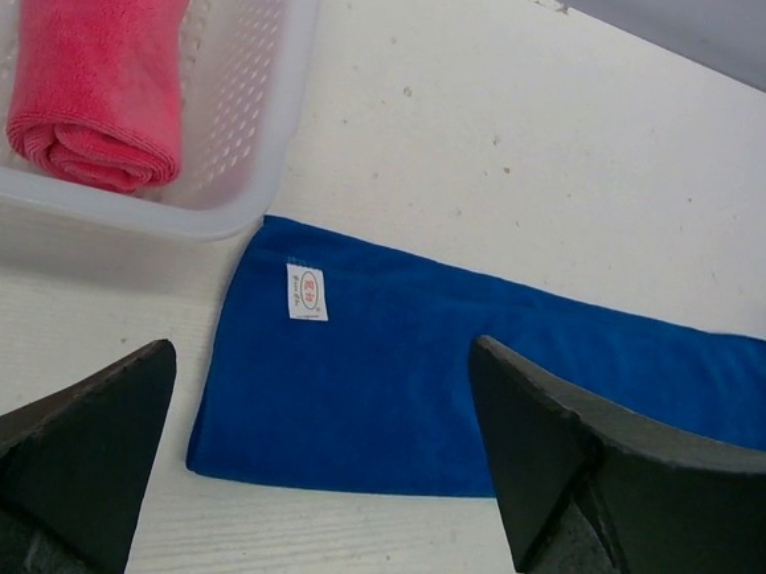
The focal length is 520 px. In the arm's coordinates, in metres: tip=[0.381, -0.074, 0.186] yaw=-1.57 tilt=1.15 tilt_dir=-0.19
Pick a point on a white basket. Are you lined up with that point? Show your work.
White basket: at (250, 21)
Going straight down, the gripper lands at: (219, 375)
Error right in the picture ≈ -0.005 m, ignoring height (the point only appears right of the landing spot because of the viewpoint)
Error up in the picture ≈ 0.200 m
Picture right, in the arm's axes = (cos(yaw), sin(yaw)) = (cos(-1.57), sin(-1.57)) = (0.001, -1.000)
Picture up, in the arm's axes = (-sin(yaw), cos(yaw)) = (1.000, 0.001)
Move = error right × picture right + error up × picture up = -0.005 × (0.001, -1.000) + 0.200 × (1.000, 0.001) = (0.200, 0.005) m
Target = tip + move = (0.381, -0.074) + (0.200, 0.005) = (0.581, -0.069) m
Length of the move = √(0.200² + 0.005²) = 0.200 m
Lined up (within 0.02 m)? 0.200 ≥ 0.02, so no
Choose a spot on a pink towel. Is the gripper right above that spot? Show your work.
Pink towel: at (94, 117)
Going straight down, the gripper lands at: (219, 375)
Error right in the picture ≈ -0.076 m
Error up in the picture ≈ 0.106 m
Picture right, in the arm's axes = (cos(yaw), sin(yaw)) = (cos(-1.57), sin(-1.57)) = (0.001, -1.000)
Picture up, in the arm's axes = (-sin(yaw), cos(yaw)) = (1.000, 0.001)
Move = error right × picture right + error up × picture up = -0.076 × (0.001, -1.000) + 0.106 × (1.000, 0.001) = (0.106, 0.076) m
Target = tip + move = (0.381, -0.074) + (0.106, 0.076) = (0.487, 0.002) m
Length of the move = √(0.106² + 0.076²) = 0.130 m
Lined up (within 0.02 m)? 0.130 ≥ 0.02, so no
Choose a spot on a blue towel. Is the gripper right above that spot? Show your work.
Blue towel: at (352, 401)
Going straight down, the gripper lands at: (219, 375)
Error right in the picture ≈ 0.085 m
Error up in the picture ≈ -0.015 m
Picture right, in the arm's axes = (cos(yaw), sin(yaw)) = (cos(-1.57), sin(-1.57)) = (0.001, -1.000)
Picture up, in the arm's axes = (-sin(yaw), cos(yaw)) = (1.000, 0.001)
Move = error right × picture right + error up × picture up = 0.085 × (0.001, -1.000) + (-0.015) × (1.000, 0.001) = (-0.015, -0.085) m
Target = tip + move = (0.381, -0.074) + (-0.015, -0.085) = (0.366, -0.159) m
Length of the move = √((-0.015)² + (-0.085)²) = 0.086 m
Lined up (within 0.02 m)? 0.086 ≥ 0.02, so no
